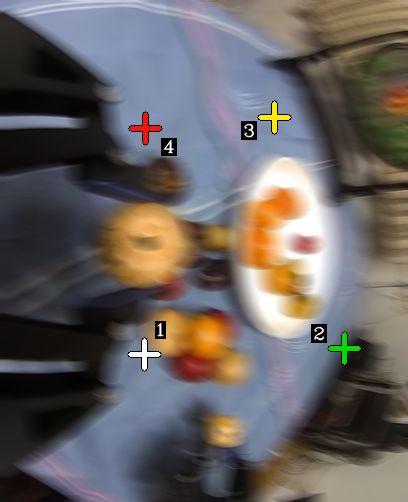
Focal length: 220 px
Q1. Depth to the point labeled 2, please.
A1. Approximately 105 centimetres.

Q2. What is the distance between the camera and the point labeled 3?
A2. 31 centimetres or so.

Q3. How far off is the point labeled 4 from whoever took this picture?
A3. The depth is 18 centimetres.

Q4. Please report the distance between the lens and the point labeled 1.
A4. 18 centimetres.

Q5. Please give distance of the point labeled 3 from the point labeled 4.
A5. Estimated: 25 centimetres.

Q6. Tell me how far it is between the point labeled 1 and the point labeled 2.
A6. approx 135 centimetres

